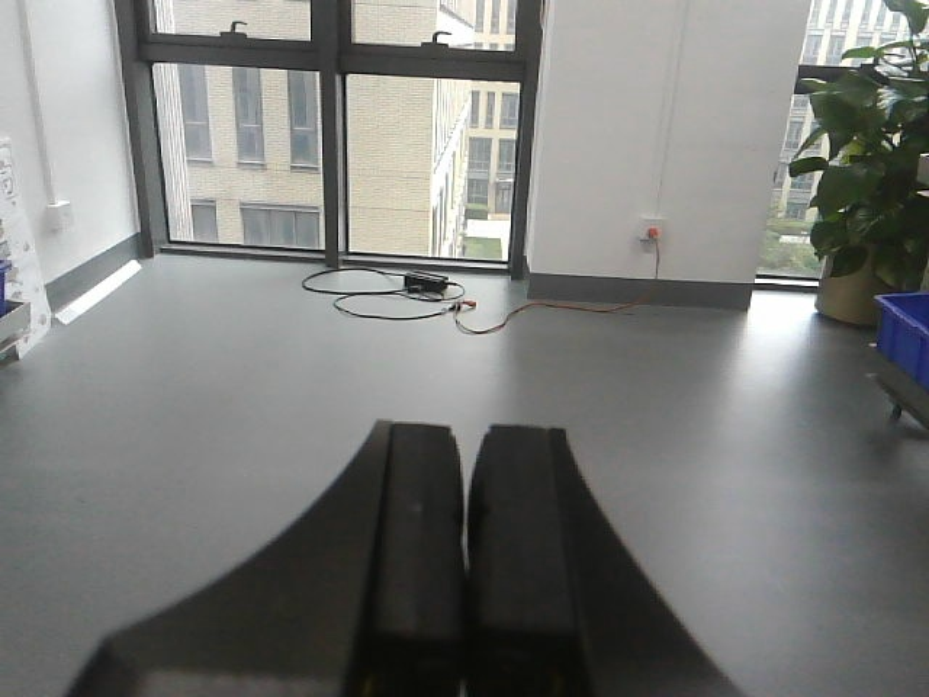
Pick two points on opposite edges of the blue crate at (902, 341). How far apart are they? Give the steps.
Physical size: about 21.3 cm
Opposite edges: (902, 294), (902, 369)
Size in the image = 369 - 294 = 75 px
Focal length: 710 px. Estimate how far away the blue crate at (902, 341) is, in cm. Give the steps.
Distance = focal length * physical size / size in the image = 710 * 21.3 / 75 = 201.6 cm
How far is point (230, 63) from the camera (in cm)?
301.3
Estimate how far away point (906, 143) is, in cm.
243.9
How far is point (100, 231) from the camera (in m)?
2.85
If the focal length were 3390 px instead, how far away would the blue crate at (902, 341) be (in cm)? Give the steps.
Distance = focal length * physical size / size in the image = 3390 * 21.3 / 75 = 962.8 cm
